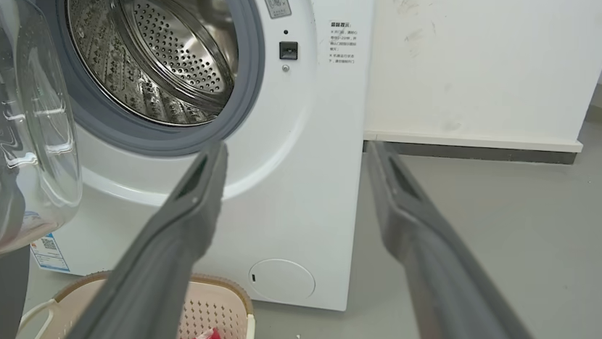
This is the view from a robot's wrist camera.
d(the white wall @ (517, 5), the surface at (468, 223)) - 56 centimeters
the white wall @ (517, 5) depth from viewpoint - 88 centimeters
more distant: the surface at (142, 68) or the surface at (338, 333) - the surface at (142, 68)
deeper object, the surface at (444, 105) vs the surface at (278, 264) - the surface at (444, 105)
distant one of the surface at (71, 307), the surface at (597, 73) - the surface at (597, 73)
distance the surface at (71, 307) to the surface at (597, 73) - 129 centimeters
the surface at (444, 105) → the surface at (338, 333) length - 70 centimeters
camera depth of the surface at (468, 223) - 90 centimeters
